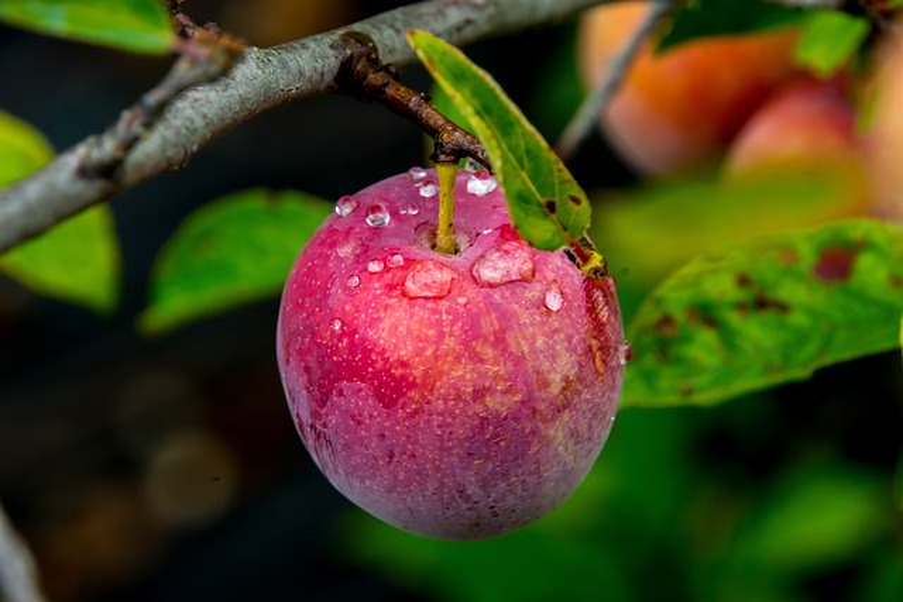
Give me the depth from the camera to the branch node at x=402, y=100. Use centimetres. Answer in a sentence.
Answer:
In camera coordinates, the branch node at x=402, y=100 has a depth of 24.6 cm.
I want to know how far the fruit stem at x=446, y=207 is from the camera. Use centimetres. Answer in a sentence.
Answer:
From the viewpoint of this photo, the fruit stem at x=446, y=207 is 24.9 cm away.
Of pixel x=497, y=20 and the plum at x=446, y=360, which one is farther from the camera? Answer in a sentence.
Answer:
Checking the plum at x=446, y=360 against pixel x=497, y=20, the farther from the camera turns out to be pixel x=497, y=20.
